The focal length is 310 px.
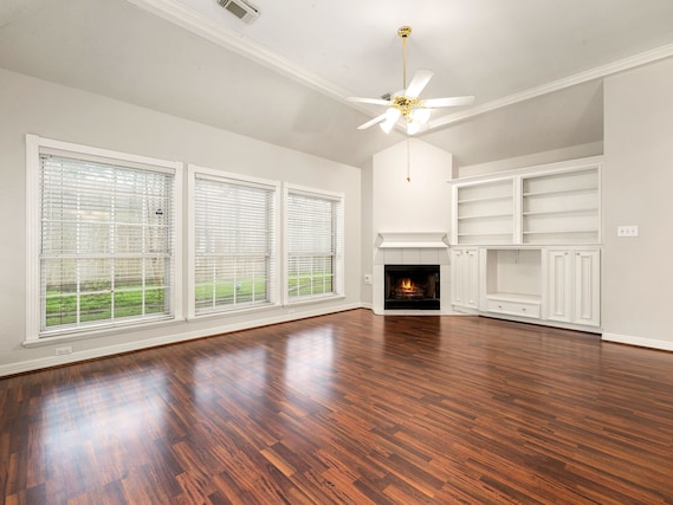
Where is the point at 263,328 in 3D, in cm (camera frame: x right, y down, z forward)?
(-108, 112, 460)

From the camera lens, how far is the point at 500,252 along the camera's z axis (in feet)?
18.8

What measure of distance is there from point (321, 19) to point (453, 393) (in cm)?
354

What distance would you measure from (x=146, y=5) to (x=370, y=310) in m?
5.18

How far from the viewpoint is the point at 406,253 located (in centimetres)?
571

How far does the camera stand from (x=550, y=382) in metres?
2.73

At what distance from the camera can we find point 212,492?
1437 millimetres

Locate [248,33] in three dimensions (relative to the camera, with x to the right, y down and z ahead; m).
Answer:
(-0.89, -2.22, 3.18)

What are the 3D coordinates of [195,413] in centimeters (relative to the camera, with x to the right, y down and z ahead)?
(-98, 111, 215)

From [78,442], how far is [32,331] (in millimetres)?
1726

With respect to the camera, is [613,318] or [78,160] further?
[613,318]

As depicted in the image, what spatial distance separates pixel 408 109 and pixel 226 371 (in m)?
3.10

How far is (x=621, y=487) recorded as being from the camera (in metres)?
1.50

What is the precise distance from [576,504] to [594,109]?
478 centimetres

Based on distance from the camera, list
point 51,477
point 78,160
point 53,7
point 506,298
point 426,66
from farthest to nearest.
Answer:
point 506,298 > point 426,66 > point 78,160 > point 53,7 > point 51,477

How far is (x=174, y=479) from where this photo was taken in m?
1.51

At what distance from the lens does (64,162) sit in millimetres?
3093

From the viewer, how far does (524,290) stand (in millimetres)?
5471

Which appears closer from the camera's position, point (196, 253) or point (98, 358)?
point (98, 358)

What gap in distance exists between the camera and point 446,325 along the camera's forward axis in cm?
482

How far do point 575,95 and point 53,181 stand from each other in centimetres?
615

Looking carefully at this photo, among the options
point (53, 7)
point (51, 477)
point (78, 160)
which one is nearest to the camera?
point (51, 477)

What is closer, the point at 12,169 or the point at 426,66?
the point at 12,169
